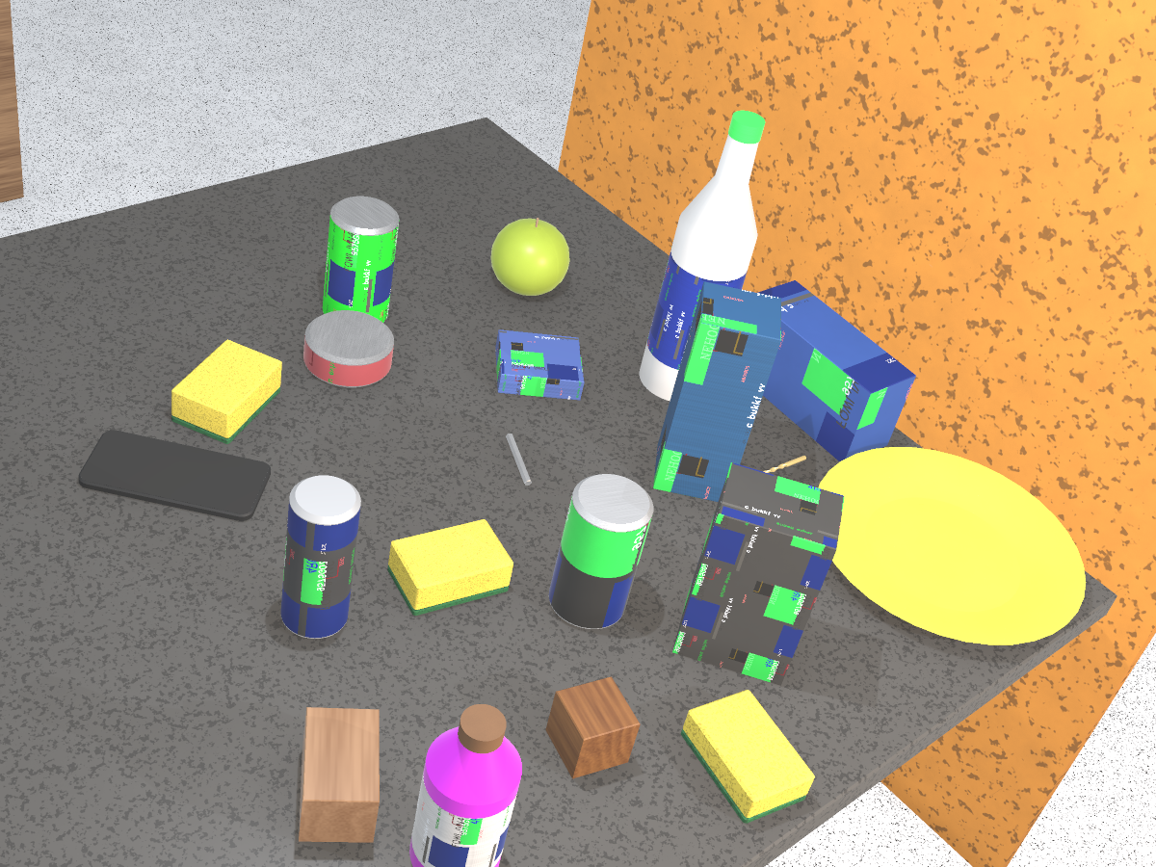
Q1. the depth at the can @ (360, 256)? Reply in plain English.
A1. Relative to the camera, the can @ (360, 256) sits at a depth of 1.42 m.

Q2. How far is the can @ (360, 256) to the bottle @ (704, 252)? Reply in plain English.
A2. Straight-line distance, the can @ (360, 256) to the bottle @ (704, 252): 0.33 m.

Q3. What is the depth value of the bottle @ (704, 252)? Reply in plain English.
A3. The bottle @ (704, 252) sits 1.37 m from the camera.

